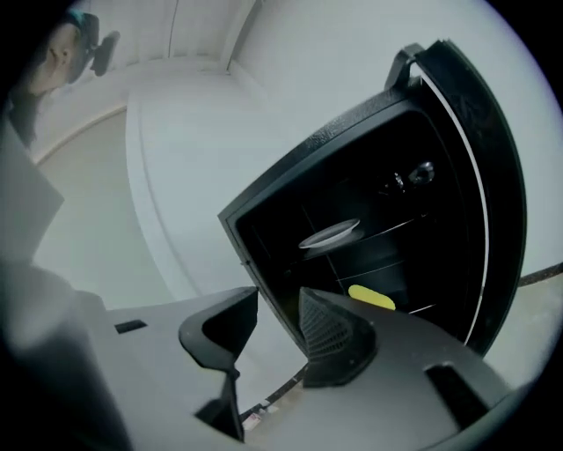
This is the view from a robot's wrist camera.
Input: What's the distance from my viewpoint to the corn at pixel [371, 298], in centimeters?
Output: Close to 26.3 centimeters.
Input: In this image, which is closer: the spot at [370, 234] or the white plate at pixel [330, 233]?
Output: The spot at [370, 234] is closest.
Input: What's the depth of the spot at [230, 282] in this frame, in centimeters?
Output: The depth is 57.4 centimeters.
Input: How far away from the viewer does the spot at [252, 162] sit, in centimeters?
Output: Estimated at 77.4 centimeters.
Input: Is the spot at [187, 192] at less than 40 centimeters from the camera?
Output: no
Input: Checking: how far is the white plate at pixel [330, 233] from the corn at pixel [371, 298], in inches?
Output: Roughly 7.6 inches.
